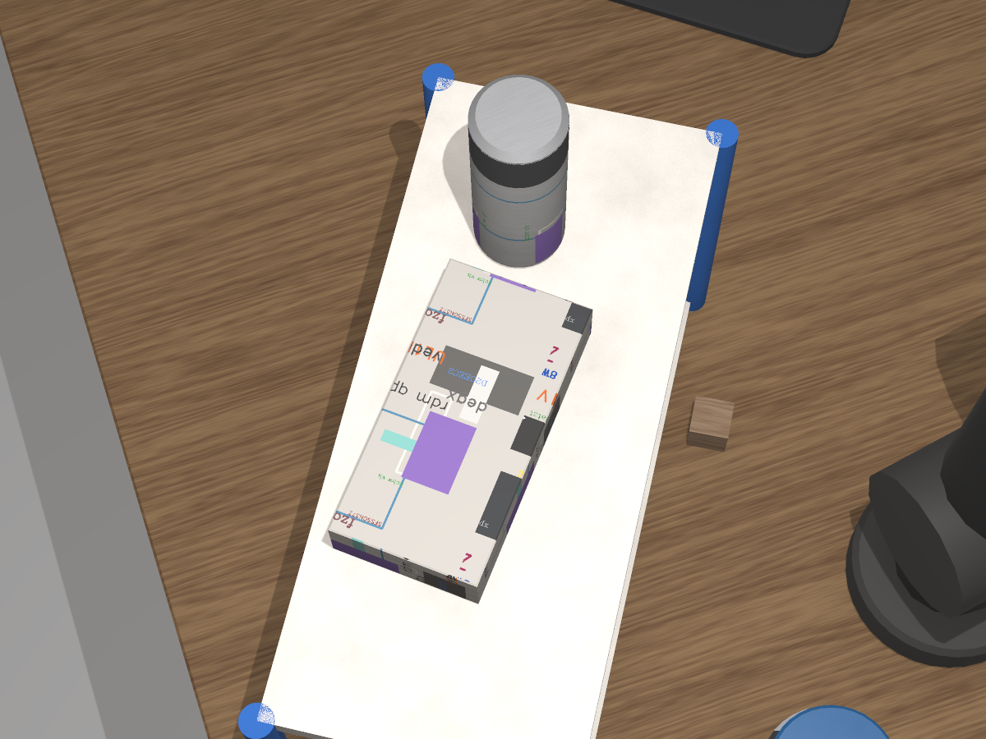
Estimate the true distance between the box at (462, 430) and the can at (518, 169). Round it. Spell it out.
fifteen centimetres
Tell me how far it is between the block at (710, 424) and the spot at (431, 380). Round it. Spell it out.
thirty-one centimetres
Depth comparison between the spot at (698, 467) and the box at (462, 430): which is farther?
the spot at (698, 467)
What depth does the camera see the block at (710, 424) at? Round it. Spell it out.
one hundred thirty-five centimetres
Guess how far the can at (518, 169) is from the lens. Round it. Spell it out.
one hundred four centimetres
